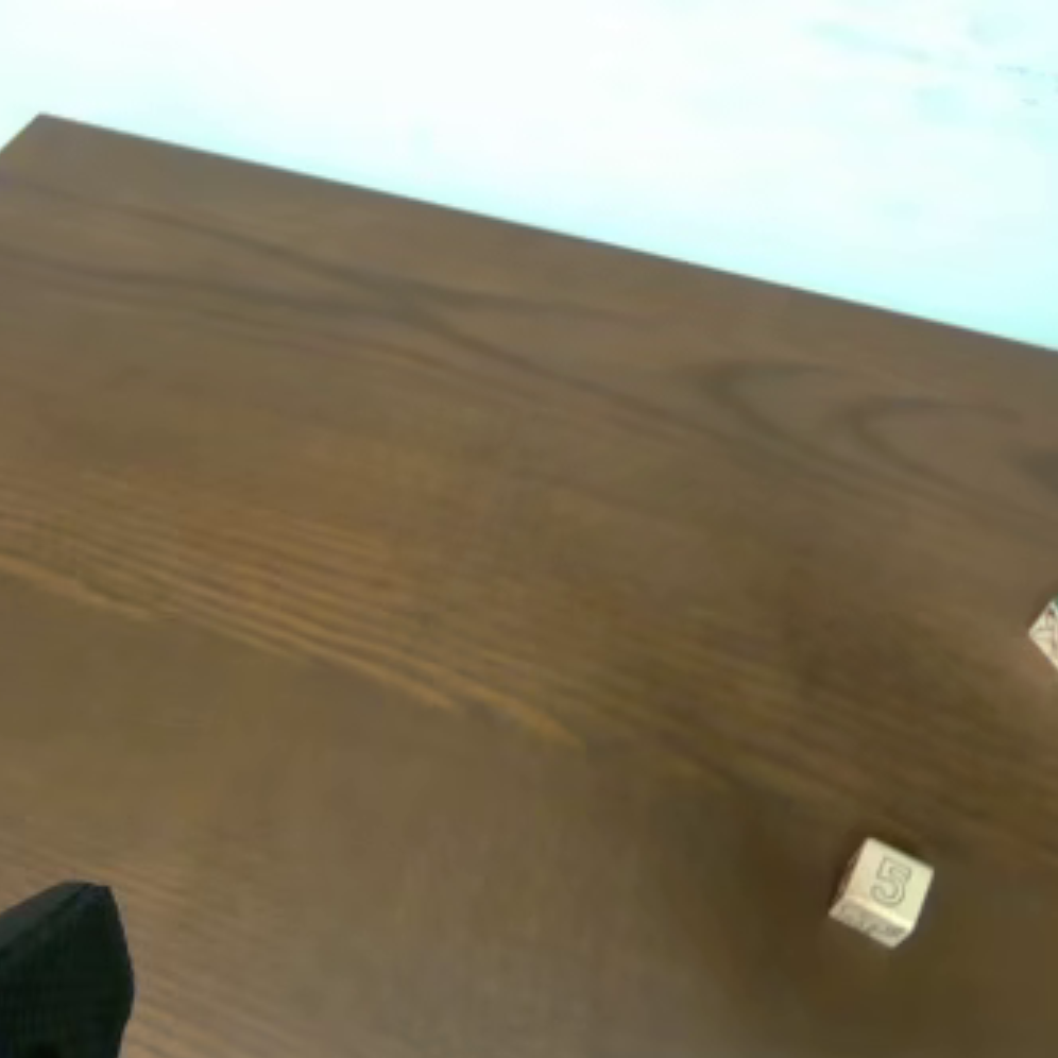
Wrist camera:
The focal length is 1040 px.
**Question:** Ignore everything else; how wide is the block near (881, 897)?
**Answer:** Approx. 3.3 centimeters.

